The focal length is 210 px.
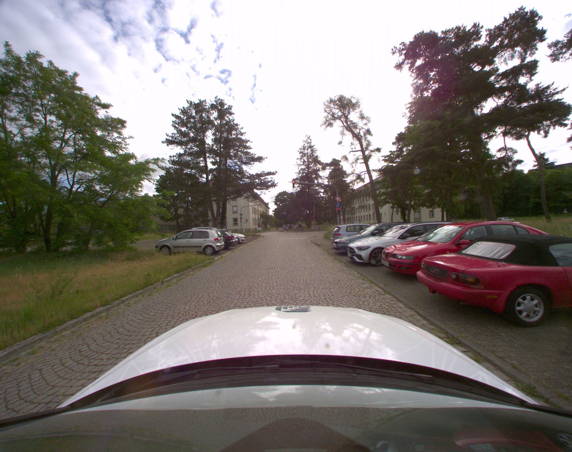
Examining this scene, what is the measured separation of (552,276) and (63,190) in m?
18.3

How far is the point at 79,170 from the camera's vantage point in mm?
9235

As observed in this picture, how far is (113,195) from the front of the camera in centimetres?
1121

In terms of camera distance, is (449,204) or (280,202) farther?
(280,202)

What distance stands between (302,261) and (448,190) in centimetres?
989

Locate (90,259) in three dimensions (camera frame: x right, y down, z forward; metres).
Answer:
(-8.95, 1.53, 9.60)

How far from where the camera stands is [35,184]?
9.16m

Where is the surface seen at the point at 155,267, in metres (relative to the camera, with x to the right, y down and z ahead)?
(-4.99, 1.55, 7.93)

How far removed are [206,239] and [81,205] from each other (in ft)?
22.4

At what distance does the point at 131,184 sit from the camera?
10.0 meters

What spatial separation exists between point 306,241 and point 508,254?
16.6 metres

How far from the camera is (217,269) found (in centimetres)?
820

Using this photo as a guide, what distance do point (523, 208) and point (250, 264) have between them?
11135 cm

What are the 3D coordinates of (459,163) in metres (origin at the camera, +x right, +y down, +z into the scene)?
(9.27, -3.30, 11.72)

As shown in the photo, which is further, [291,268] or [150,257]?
[150,257]

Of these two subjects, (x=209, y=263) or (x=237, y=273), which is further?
(x=209, y=263)

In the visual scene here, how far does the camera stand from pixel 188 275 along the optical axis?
756 centimetres

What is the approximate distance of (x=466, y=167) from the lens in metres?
12.8

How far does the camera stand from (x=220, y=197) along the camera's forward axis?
28364 millimetres

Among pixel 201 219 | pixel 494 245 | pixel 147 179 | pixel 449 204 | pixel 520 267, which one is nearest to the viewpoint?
pixel 520 267

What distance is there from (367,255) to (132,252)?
11.6 metres

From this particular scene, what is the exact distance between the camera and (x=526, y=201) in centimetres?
7917

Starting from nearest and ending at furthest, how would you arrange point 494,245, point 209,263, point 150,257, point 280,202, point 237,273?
point 494,245 → point 237,273 → point 209,263 → point 150,257 → point 280,202
